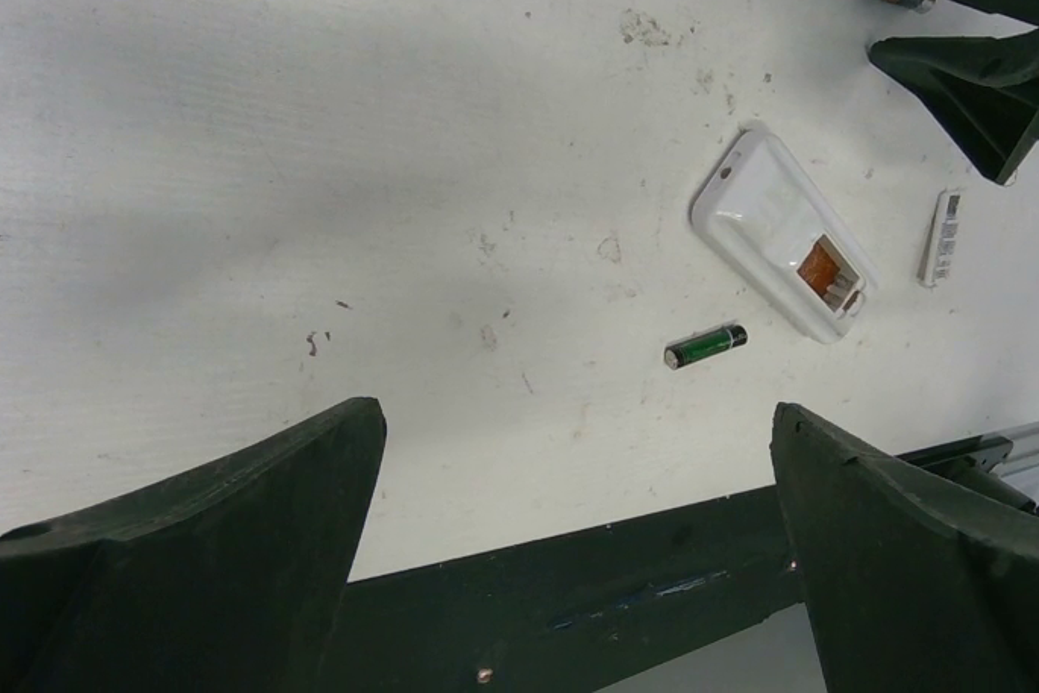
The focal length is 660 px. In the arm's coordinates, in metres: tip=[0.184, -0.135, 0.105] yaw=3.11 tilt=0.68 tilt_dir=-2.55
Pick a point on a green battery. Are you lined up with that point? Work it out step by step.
Green battery: pixel (684, 352)
Spot straight below the gripper: (426, 267)
Offset right in the picture ≈ 0.112 m
Offset up in the picture ≈ -0.065 m
Picture right, in the arm's axes = (cos(yaw), sin(yaw)) = (cos(3.11), sin(3.11)) = (-1.000, 0.032)
Picture up, in the arm's axes = (-sin(yaw), cos(yaw)) = (-0.032, -1.000)
Move = offset right × picture right + offset up × picture up = 0.112 × (-1.000, 0.032) + (-0.065) × (-0.032, -1.000) = (-0.110, 0.069) m
Goal = tip + move = (0.184, -0.135) + (-0.110, 0.069) = (0.074, -0.066) m
Length of the move = √((-0.110)² + 0.069²) = 0.130 m
Lined up (within 0.02 m)? 0.130 ≥ 0.02, so no
